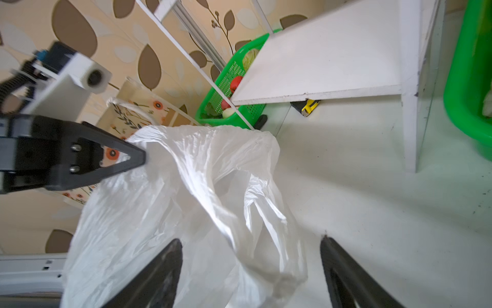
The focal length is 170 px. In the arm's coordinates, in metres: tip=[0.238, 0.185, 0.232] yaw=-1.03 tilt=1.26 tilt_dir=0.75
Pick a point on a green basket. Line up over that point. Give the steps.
Green basket: at (252, 111)
Where the gripper would land: (342, 286)
Gap right in the picture ~ -0.107 m
Gap up in the picture ~ 0.392 m
Picture right, in the arm's axes = (cos(yaw), sin(yaw)) = (cos(-1.03), sin(-1.03)) = (0.515, -0.857)
Picture up, in the arm's axes = (-sin(yaw), cos(yaw)) = (0.857, 0.515)
Move = gap right * picture right + gap up * picture up = -0.107 * (0.515, -0.857) + 0.392 * (0.857, 0.515) = (0.281, 0.294) m
Target = tip + move = (0.238, 0.185) + (0.281, 0.294) = (0.519, 0.479) m
Length of the move = sqrt(0.281**2 + 0.294**2) = 0.407 m
Lined up before moving (within 0.02 m)? 0.407 >= 0.02, so no
